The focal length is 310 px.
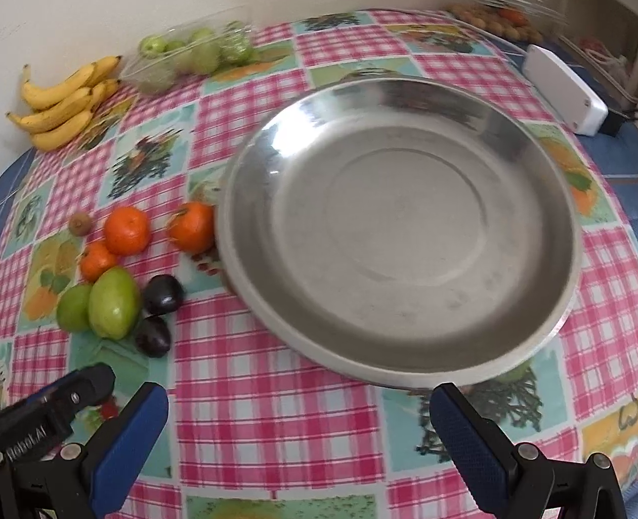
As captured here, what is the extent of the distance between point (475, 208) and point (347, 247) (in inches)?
3.70

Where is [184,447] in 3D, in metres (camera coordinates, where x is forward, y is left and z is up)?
(0.148, 0.080, -0.112)

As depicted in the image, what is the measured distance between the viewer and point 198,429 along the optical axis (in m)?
0.15

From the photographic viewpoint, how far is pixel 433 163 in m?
0.21

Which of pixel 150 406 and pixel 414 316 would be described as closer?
pixel 150 406

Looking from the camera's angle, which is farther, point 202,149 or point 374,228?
point 202,149

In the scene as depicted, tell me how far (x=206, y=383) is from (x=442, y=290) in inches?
5.97

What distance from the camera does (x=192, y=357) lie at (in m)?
0.18

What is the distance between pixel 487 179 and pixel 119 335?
28.2cm

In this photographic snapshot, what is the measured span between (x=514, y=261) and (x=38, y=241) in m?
0.48

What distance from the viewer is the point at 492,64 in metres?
0.27

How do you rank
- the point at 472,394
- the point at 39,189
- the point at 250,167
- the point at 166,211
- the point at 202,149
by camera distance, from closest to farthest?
1. the point at 472,394
2. the point at 250,167
3. the point at 166,211
4. the point at 202,149
5. the point at 39,189

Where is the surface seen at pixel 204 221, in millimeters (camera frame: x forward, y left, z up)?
(190, 74, 26)

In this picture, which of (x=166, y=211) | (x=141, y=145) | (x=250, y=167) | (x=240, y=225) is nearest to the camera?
(x=240, y=225)

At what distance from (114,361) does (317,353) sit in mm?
158

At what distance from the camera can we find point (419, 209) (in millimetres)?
198

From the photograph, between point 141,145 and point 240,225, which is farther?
point 141,145

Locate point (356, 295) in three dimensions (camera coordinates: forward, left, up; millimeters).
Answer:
(177, -22, -20)

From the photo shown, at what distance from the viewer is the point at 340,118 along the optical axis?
9.23 inches

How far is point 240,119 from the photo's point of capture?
0.27 m

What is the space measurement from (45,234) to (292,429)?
36.4 cm

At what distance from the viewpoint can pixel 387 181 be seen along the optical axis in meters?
0.21

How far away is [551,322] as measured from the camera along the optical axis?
0.397 feet
